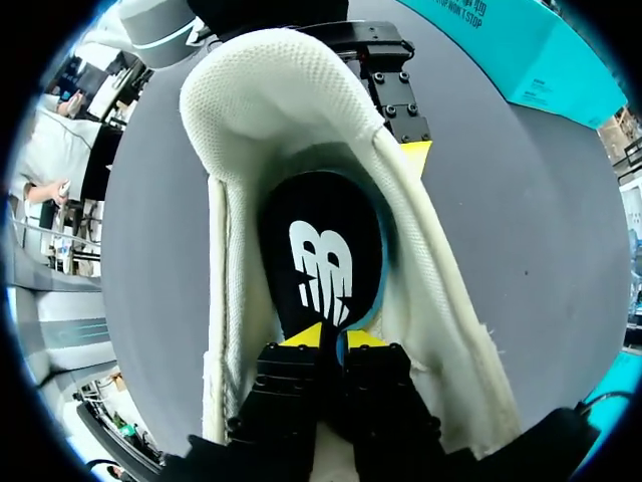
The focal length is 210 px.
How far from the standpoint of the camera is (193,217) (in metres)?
0.161

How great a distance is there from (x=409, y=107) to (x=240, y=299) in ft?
0.372

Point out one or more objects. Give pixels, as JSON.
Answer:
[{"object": "insole", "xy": [321, 235]}]

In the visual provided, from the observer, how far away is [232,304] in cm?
6.6

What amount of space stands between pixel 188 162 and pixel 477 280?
284 mm

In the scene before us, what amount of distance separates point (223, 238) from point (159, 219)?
0.191 metres

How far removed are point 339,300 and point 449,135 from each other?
14.8 cm

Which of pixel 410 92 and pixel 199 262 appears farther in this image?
pixel 199 262

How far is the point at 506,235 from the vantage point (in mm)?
118

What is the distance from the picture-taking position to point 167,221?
0.552 feet

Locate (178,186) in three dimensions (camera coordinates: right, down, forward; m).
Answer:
(-0.165, -0.064, 0.170)

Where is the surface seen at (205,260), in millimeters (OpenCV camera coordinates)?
(-110, 11, 154)

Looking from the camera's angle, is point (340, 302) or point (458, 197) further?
point (458, 197)

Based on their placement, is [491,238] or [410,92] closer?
[410,92]

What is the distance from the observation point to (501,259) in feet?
0.387

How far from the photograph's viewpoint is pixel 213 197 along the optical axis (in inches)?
2.36

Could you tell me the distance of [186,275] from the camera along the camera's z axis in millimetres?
157

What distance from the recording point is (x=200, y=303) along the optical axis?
151 mm
